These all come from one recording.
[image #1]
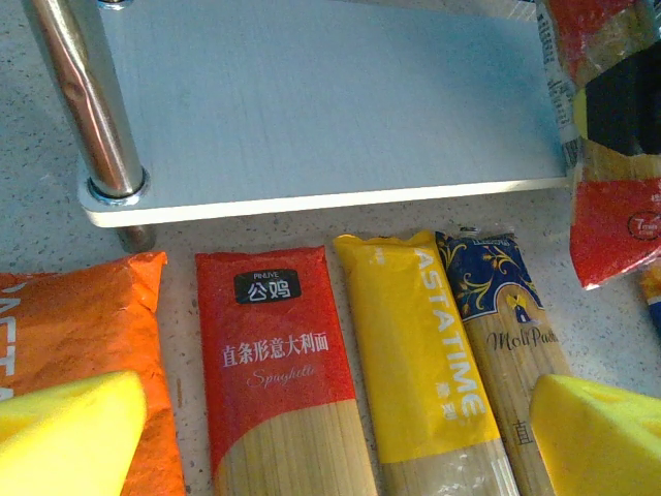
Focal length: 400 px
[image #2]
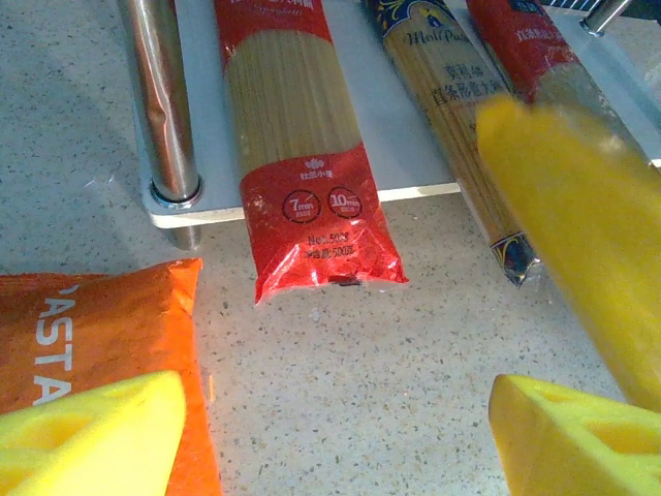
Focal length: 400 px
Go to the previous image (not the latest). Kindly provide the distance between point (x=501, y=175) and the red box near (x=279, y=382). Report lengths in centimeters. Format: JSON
{"answer_cm": 20.7}
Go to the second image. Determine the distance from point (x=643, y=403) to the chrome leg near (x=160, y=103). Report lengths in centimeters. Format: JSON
{"answer_cm": 22.3}
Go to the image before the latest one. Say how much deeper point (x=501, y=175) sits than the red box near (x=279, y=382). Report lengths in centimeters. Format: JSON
{"answer_cm": 6.3}
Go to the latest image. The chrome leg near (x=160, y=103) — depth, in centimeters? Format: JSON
{"answer_cm": 16.8}
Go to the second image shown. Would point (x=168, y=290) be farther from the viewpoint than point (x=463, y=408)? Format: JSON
{"answer": false}
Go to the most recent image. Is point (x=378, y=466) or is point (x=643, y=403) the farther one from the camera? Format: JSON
{"answer": "point (x=378, y=466)"}
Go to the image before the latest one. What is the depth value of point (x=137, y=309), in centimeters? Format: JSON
{"answer_cm": 21.2}
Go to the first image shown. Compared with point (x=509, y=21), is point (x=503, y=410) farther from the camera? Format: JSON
{"answer": false}
